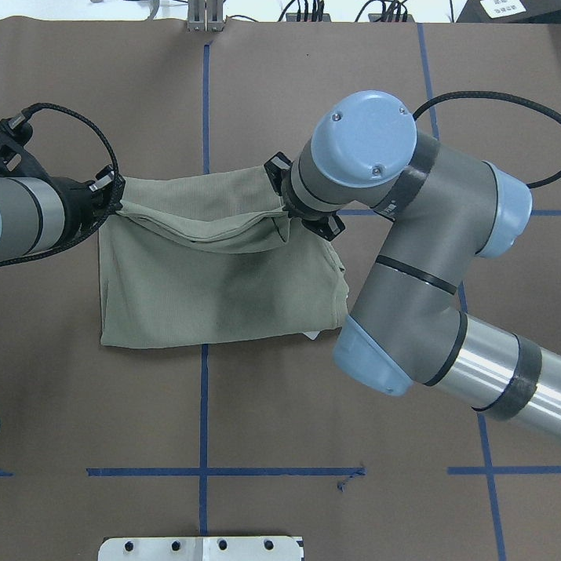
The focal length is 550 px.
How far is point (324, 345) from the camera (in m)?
0.82
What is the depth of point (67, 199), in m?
0.55
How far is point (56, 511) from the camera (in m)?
0.74
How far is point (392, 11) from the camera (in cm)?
112.9
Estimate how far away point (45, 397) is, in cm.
79.2
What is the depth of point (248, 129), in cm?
96.2
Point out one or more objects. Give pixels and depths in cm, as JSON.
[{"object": "aluminium frame post", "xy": [205, 13], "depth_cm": 99.2}]
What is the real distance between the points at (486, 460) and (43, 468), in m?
0.61
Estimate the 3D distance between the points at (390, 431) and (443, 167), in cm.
45.3
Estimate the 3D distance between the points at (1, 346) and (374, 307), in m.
0.57
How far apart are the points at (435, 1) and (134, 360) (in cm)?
102.2
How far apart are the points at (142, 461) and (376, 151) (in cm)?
53.5
